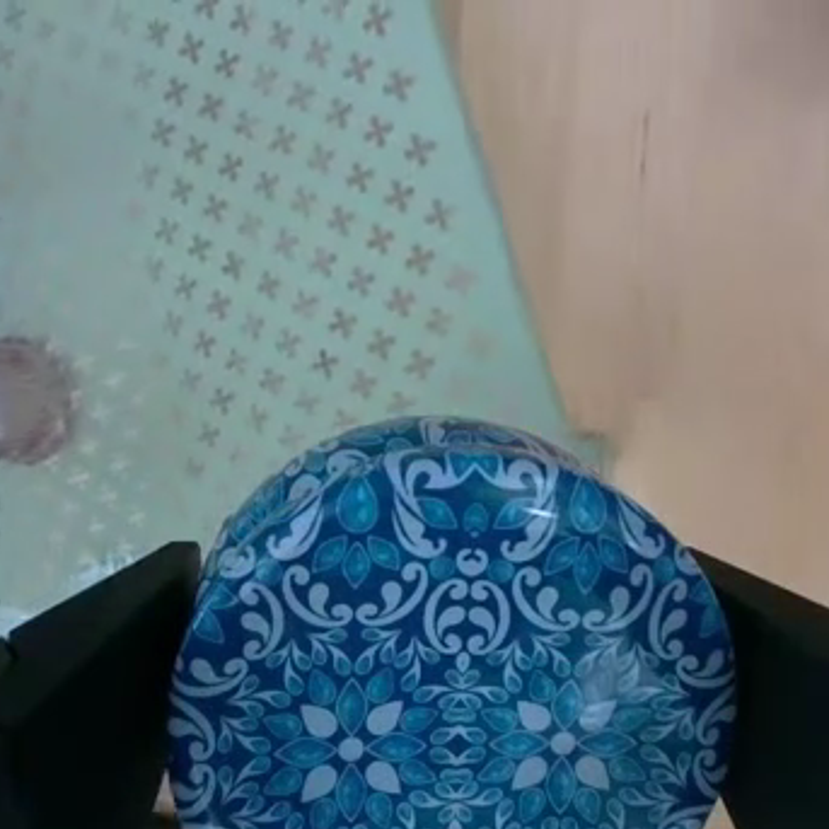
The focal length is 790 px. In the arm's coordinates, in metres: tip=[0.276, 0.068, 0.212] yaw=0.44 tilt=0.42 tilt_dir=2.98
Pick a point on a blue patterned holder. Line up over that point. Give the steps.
Blue patterned holder: at (458, 581)
Spot straight below the gripper: (427, 579)
Offset right in the image ≈ 0.010 m
Offset up in the image ≈ 0.007 m
Image right, in the arm's axes = (cos(yaw), sin(yaw)) = (cos(0.44), sin(0.44)) = (0.905, 0.426)
Image up, in the arm's axes = (-sin(yaw), cos(yaw)) = (-0.426, 0.905)
Move = offset right × image right + offset up × image up = 0.010 × (0.905, 0.426) + 0.007 × (-0.426, 0.905) = (0.006, 0.011) m
New position = tip + move = (0.276, 0.068) + (0.006, 0.011) = (0.282, 0.079) m
Length of the move = √(0.006² + 0.011²) = 0.013 m
Lined up before the move (within 0.02 m)? 0.013 < 0.02, so yes
